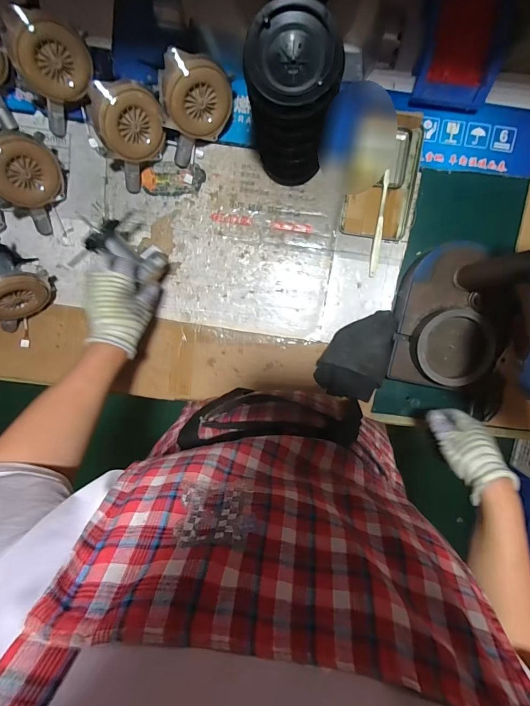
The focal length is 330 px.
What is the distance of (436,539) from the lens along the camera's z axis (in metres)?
0.224

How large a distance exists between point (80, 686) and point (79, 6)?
3.189 ft

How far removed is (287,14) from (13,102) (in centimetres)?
53.0

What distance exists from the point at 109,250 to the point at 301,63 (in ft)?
1.183

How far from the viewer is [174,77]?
18.67 inches

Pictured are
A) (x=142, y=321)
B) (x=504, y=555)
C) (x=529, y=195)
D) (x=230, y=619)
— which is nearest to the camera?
(x=230, y=619)

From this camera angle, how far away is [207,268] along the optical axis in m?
0.621

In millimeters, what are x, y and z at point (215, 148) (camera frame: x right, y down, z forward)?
(-86, -359, 586)

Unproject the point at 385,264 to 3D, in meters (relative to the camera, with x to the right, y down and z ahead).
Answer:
(0.221, -0.160, 0.594)

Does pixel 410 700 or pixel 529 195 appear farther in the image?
pixel 529 195

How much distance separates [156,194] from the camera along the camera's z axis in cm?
60.4

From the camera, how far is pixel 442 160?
1.862ft

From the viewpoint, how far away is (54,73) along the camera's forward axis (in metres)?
0.516

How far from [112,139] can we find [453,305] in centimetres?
60.4

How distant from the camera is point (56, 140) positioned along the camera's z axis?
0.601 meters

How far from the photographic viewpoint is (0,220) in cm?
60.9

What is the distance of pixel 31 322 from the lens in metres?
0.647

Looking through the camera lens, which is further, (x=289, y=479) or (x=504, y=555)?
(x=504, y=555)

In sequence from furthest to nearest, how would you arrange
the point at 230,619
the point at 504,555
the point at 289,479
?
the point at 504,555
the point at 289,479
the point at 230,619

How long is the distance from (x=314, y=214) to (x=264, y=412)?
1.277 ft

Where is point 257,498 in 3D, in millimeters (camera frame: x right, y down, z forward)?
(-4, 92, 209)

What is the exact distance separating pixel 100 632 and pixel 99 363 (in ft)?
1.176

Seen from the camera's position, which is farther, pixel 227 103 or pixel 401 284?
pixel 401 284
